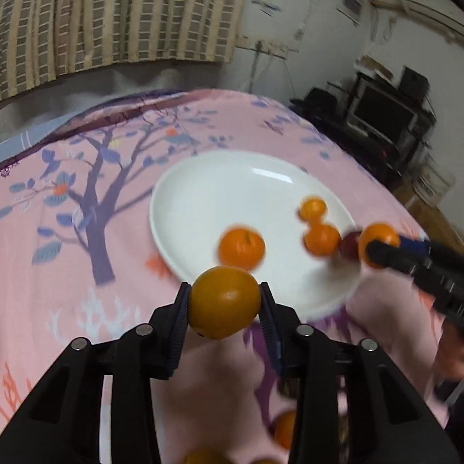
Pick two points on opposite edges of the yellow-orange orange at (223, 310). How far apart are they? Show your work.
Physical size: about 3.7 cm
Edge pixels: (221, 339), (228, 266)
Apparent size = sqrt((228 - 221)^2 + (339 - 266)^2) = 73 px
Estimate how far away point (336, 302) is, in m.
0.177
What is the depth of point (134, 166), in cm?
30.9
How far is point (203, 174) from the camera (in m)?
0.291
